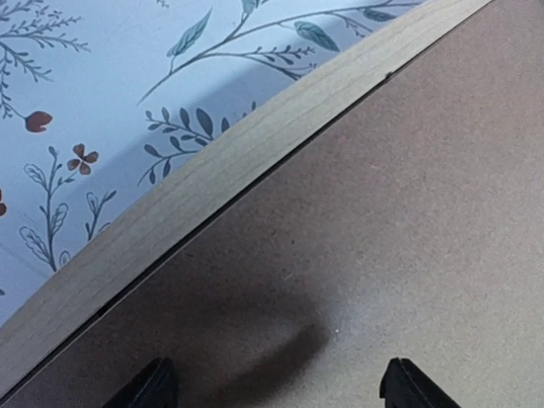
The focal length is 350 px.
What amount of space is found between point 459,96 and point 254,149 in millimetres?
98

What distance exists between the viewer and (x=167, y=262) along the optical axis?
9.9 cm

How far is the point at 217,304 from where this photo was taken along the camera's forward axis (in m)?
0.10

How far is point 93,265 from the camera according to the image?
94 millimetres

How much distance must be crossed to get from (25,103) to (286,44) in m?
0.11

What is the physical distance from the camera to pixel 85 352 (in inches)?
3.57

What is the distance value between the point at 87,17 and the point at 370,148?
0.421 ft

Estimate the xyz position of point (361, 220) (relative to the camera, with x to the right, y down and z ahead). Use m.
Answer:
(0.031, 0.006, 0.117)

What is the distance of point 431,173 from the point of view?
5.00 inches

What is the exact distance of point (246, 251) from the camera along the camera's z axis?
10.6 centimetres

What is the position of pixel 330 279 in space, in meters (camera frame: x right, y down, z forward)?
(0.020, 0.025, 0.113)

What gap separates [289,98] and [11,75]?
0.381ft

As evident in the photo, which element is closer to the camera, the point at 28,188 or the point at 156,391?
the point at 156,391

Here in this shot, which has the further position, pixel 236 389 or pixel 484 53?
pixel 484 53

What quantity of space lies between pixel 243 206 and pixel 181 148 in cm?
4.0

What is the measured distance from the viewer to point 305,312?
0.11 metres

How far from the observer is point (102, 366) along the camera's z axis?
0.09m

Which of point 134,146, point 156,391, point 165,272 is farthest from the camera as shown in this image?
point 134,146

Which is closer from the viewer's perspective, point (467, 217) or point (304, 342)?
point (304, 342)

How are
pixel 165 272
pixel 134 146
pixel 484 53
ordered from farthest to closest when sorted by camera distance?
1. pixel 484 53
2. pixel 134 146
3. pixel 165 272

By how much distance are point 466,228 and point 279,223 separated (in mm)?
84

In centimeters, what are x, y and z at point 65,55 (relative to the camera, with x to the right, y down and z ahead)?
(-8.5, -6.1, 11.6)

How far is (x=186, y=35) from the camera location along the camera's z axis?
128 mm
